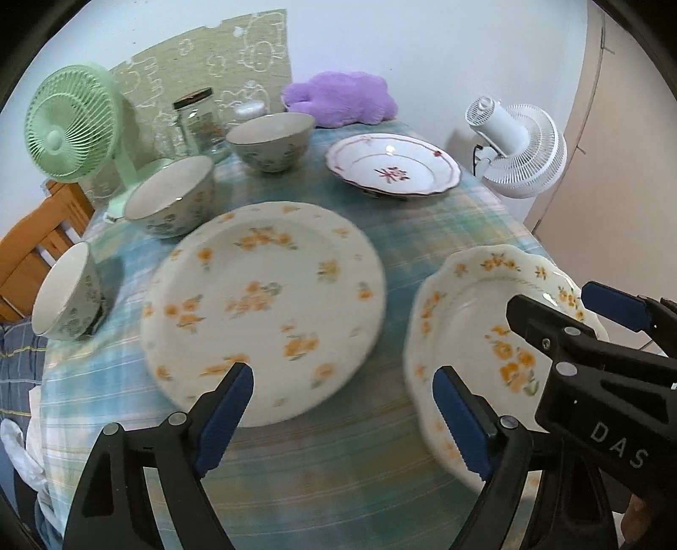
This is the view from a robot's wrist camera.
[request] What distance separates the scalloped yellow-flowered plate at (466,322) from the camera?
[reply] Around 192 mm
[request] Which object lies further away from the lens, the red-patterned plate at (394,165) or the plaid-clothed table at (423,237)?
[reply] The red-patterned plate
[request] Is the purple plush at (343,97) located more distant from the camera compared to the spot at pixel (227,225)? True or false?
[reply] True
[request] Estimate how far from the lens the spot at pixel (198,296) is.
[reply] Around 213 mm
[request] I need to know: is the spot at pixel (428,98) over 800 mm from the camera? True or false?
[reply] False
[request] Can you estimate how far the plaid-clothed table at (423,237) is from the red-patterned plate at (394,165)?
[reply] Around 145 mm
